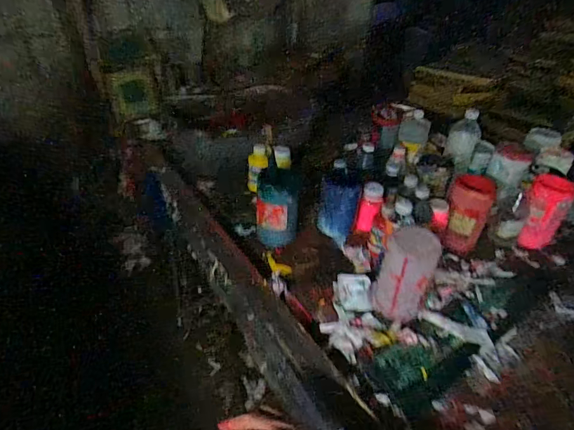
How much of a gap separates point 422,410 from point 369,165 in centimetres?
63.1

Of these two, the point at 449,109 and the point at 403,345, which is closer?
the point at 403,345

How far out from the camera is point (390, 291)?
0.74 meters

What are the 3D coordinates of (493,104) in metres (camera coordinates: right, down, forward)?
(0.631, -0.339, 1.234)

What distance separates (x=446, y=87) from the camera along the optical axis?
112.9 centimetres

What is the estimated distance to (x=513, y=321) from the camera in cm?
77.7

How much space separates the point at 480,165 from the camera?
111.6 centimetres

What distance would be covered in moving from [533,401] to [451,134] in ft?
2.29

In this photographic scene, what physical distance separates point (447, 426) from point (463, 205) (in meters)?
0.50

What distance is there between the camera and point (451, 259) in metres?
0.96

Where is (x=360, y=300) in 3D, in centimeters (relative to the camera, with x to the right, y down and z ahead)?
(14.4, 16.8, 79.2)

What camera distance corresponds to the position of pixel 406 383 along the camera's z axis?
667mm

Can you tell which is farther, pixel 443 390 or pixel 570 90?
pixel 570 90

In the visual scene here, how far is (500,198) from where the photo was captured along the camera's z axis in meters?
1.05

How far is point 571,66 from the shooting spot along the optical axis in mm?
1061

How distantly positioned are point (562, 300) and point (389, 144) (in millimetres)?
565

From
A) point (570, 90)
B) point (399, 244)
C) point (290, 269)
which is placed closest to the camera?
point (399, 244)

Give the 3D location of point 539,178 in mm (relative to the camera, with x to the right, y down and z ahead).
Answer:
(603, -87, 958)

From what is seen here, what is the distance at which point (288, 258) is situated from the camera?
91.4cm

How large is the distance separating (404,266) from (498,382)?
9.74 inches

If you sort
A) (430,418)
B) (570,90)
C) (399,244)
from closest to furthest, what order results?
1. (430,418)
2. (399,244)
3. (570,90)

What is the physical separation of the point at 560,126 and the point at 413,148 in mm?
427

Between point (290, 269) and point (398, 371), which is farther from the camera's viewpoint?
point (290, 269)
